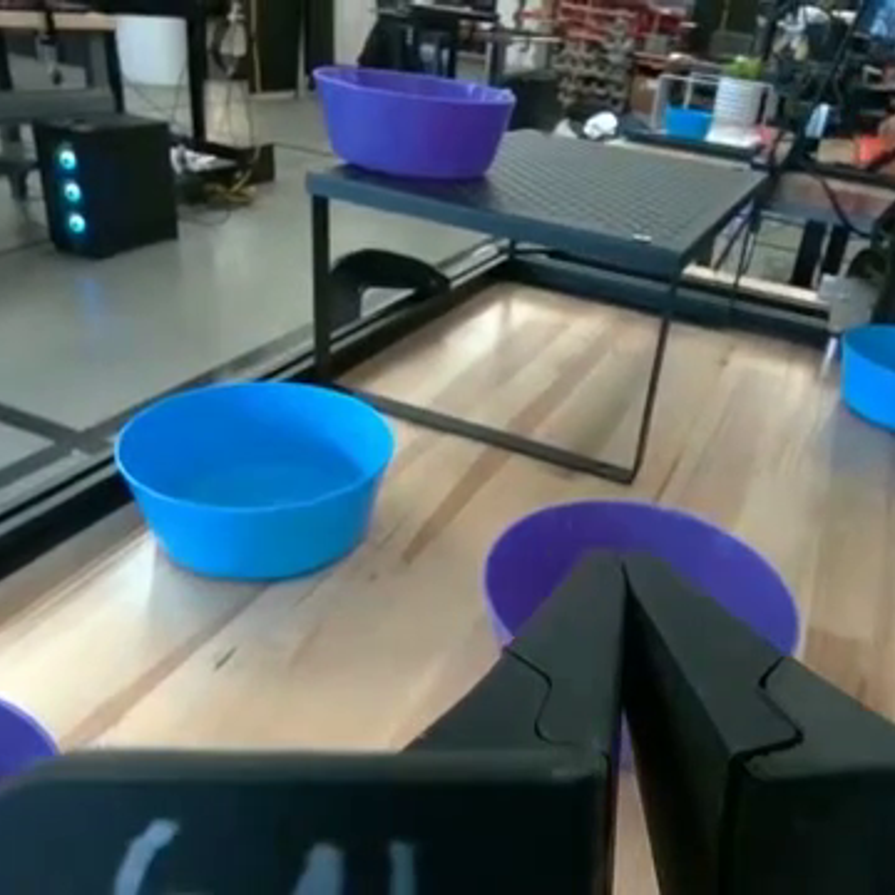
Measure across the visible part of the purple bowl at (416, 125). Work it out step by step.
True span ≈ 9.9 cm
Opposite edges: (324, 114), (501, 136)
Apparent span = √((501 − 324)² + (136 − 114)²) = 178 px
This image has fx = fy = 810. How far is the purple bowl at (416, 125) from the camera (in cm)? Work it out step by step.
Depth = focal length × true span / apparent span = 810 × 9.9 / 178 = 45.1 cm
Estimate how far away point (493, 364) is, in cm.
56.4
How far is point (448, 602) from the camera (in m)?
0.345
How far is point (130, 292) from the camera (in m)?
2.518
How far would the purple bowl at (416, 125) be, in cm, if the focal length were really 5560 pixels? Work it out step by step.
Depth = focal length × true span / apparent span = 5560 × 9.9 / 178 = 309.2 cm
